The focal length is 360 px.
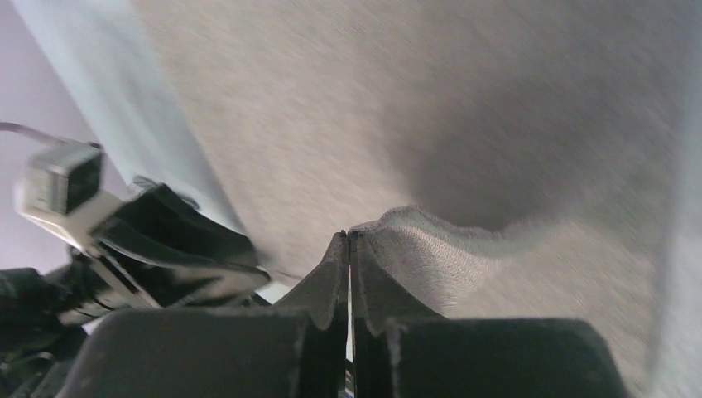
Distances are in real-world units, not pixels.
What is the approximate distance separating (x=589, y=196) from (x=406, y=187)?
0.231 feet

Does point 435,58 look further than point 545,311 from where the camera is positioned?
No

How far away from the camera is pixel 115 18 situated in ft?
0.899

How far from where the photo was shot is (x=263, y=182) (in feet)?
0.800

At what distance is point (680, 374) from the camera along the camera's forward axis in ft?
0.400

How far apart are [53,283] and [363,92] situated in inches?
12.20

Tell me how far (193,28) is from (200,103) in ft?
0.176

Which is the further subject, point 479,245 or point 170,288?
point 170,288

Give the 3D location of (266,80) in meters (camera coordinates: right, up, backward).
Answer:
(-0.045, 0.061, -0.182)

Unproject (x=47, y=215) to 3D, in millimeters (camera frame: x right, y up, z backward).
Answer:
(-216, -11, -249)

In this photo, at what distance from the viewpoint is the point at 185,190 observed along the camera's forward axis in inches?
15.70

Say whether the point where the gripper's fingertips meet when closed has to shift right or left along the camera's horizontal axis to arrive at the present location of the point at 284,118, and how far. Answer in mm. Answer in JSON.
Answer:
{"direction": "left", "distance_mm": 35}

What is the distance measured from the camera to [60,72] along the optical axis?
0.500 metres

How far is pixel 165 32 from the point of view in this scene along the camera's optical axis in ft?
0.723

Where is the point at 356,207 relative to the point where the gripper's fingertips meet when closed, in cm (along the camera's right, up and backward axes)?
(0.3, 1.2, -4.2)

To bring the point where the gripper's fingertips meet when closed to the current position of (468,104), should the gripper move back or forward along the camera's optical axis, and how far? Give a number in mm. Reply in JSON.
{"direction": "back", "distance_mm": 33}

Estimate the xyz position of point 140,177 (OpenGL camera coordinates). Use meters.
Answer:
(-0.313, 0.031, -0.519)

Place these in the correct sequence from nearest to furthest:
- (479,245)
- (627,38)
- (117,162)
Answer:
(627,38) → (479,245) → (117,162)

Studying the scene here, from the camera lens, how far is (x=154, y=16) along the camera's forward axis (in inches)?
8.57

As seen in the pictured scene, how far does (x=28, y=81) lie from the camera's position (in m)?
0.547

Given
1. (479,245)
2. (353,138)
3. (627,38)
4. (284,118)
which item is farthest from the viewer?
(284,118)

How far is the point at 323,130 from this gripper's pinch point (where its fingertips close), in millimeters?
58

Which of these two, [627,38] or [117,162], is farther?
[117,162]

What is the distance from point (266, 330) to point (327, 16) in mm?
132

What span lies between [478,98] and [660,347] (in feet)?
0.344

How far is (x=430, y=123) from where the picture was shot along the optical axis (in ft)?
0.430
